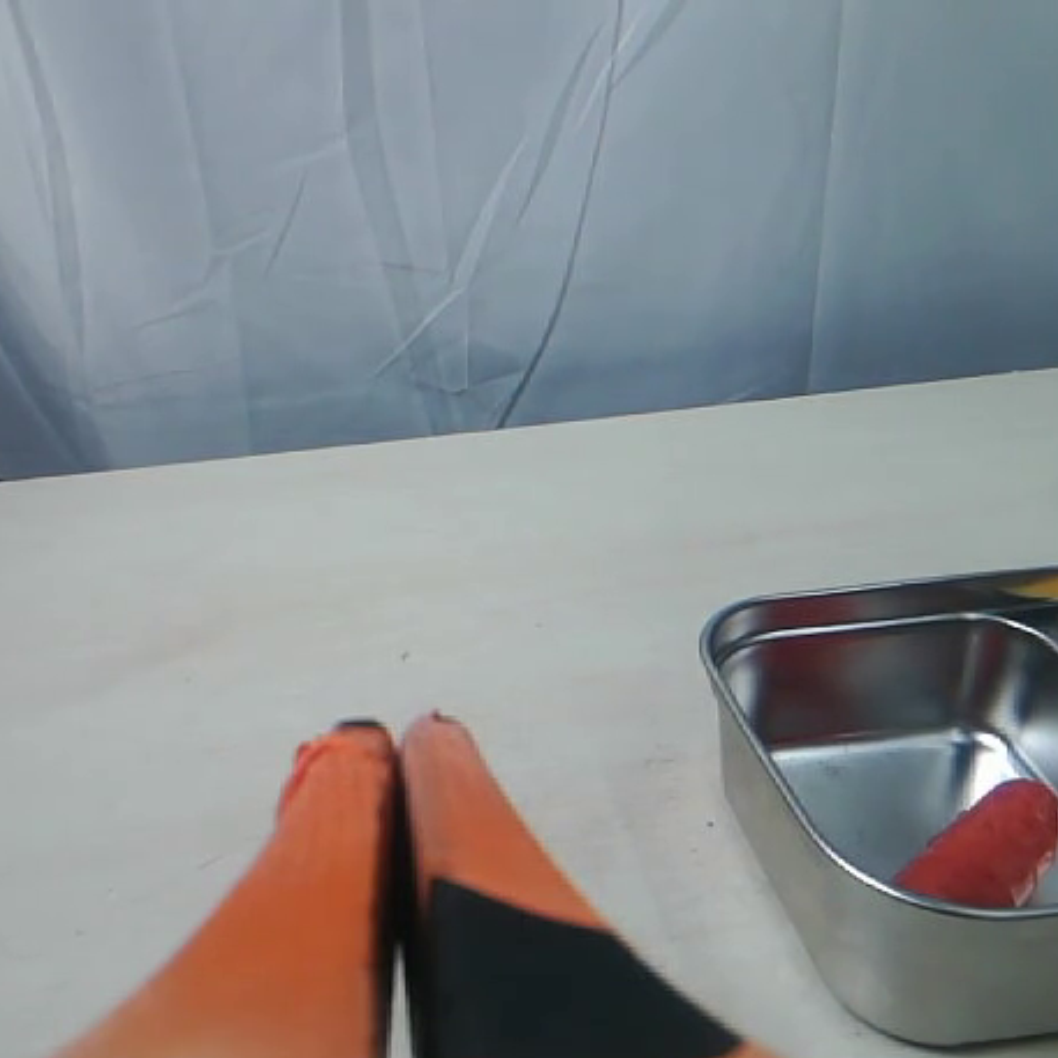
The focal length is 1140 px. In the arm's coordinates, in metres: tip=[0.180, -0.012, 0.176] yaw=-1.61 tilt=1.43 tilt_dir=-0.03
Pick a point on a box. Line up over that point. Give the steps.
Box: pixel (804, 869)
Going straight down, the gripper lands: below the image
Offset right in the image ≈ 0.114 m
Offset up in the image ≈ 0.146 m
Image right, in the arm's axes = (cos(yaw), sin(yaw)) = (cos(-1.61), sin(-1.61)) = (-0.039, -0.999)
Image up, in the arm's axes = (-sin(yaw), cos(yaw)) = (0.999, -0.039)
Move = offset right × image right + offset up × image up = 0.114 × (-0.039, -0.999) + 0.146 × (0.999, -0.039) = (0.141, -0.120) m
Target = tip + move = (0.180, -0.012) + (0.141, -0.120) = (0.321, -0.132) m
Length of the move = √(0.141² + (-0.120)²) = 0.185 m
Lined up before moving (within 0.02 m)? 0.185 ≥ 0.02, so no
